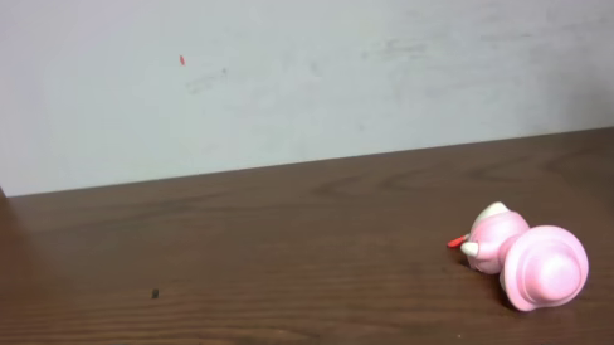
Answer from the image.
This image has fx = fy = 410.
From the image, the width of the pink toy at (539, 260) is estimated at five centimetres.
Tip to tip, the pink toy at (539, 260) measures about ten centimetres.
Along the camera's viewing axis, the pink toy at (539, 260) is twenty-nine centimetres out.
